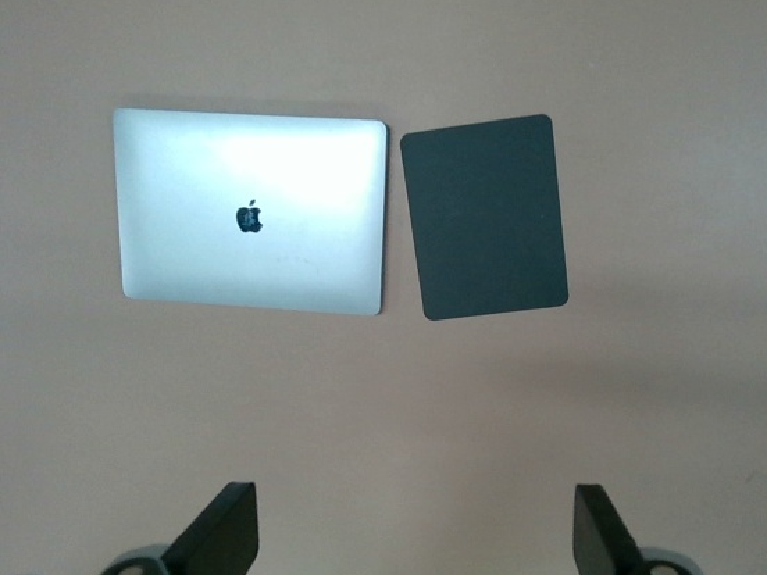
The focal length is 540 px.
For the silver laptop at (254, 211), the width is 21.0 cm.
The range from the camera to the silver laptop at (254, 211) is 59.9 cm.
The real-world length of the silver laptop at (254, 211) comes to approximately 30.4 cm.
